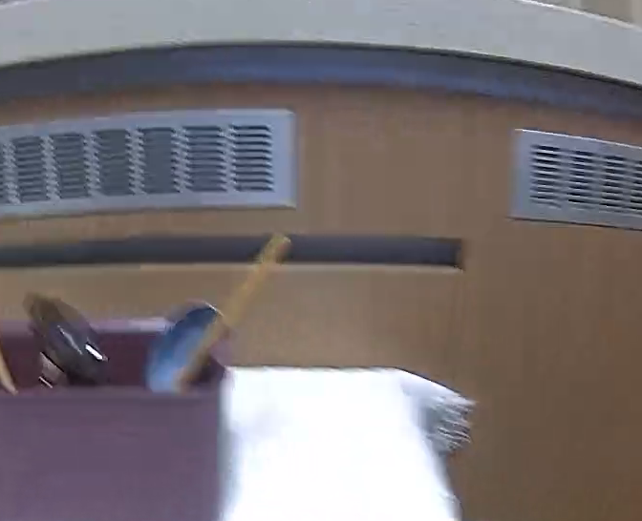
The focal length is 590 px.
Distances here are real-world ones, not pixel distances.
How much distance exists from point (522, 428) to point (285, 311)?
0.281 meters

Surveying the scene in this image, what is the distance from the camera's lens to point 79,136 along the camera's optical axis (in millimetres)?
451

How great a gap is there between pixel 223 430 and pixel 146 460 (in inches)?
1.74

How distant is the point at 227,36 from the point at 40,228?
22.9 centimetres

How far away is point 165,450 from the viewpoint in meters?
0.288

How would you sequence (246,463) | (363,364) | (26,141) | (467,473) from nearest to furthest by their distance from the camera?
1. (246,463)
2. (26,141)
3. (363,364)
4. (467,473)

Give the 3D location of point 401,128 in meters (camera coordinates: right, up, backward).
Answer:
(0.069, 0.110, -0.478)

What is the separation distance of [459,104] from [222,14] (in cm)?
20.3

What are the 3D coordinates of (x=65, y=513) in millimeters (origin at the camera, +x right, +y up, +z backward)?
(-145, -146, -294)

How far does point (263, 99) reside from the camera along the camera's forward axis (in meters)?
0.461

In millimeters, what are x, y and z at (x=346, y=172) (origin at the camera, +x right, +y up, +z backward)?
(22, 73, -484)

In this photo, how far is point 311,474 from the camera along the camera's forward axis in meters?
0.378

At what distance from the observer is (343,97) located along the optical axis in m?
0.467

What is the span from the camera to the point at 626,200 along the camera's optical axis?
1.684ft

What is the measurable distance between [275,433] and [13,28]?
379 millimetres

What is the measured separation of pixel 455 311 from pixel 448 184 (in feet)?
0.378

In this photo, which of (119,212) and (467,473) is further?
(467,473)

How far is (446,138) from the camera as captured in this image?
1.586 feet

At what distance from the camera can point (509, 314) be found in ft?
1.751

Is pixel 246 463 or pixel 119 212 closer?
pixel 246 463

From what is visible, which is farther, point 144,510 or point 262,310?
point 262,310

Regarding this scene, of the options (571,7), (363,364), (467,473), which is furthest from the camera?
(571,7)

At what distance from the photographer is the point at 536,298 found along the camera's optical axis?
0.532m
